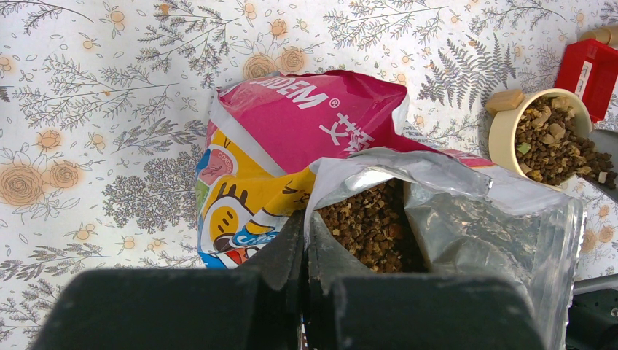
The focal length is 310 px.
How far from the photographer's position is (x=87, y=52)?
325 millimetres

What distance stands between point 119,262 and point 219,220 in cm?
24.0

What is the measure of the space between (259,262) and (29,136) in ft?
1.217

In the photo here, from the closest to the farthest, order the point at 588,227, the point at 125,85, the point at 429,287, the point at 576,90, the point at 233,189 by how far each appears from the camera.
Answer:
the point at 429,287, the point at 233,189, the point at 125,85, the point at 576,90, the point at 588,227

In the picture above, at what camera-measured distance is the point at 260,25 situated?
359 millimetres

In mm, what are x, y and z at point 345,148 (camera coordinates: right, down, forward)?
(20, -17, 182)

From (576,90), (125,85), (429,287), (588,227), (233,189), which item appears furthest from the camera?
(588,227)

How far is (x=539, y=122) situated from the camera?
0.388m

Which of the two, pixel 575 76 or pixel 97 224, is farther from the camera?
pixel 575 76

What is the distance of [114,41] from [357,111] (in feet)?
0.960

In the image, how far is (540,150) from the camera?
0.393 meters

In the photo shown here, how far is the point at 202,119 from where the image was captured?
356mm

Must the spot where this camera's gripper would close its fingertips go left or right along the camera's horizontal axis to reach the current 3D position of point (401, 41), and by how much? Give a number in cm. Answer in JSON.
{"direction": "right", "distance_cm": 11.9}

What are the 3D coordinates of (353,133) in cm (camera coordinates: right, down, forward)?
(2.6, -2.7, 18.7)

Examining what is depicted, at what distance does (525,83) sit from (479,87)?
0.253 ft

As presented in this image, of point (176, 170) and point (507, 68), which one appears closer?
point (176, 170)

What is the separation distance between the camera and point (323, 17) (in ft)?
1.226

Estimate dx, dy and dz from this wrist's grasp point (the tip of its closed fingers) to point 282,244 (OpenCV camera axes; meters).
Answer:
(-0.007, 0.002, -0.050)

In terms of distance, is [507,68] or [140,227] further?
[507,68]

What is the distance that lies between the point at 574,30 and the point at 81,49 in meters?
0.642

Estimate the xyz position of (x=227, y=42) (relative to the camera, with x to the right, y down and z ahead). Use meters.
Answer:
(-0.095, -0.154, 0.353)

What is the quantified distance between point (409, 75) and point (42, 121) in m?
0.423

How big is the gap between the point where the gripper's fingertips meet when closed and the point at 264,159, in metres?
0.057

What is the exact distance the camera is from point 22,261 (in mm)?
331

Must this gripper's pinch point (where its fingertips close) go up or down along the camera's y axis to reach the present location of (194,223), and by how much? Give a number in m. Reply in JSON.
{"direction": "down", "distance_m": 0.034}

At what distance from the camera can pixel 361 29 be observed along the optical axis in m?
0.385

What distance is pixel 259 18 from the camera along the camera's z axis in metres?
0.358
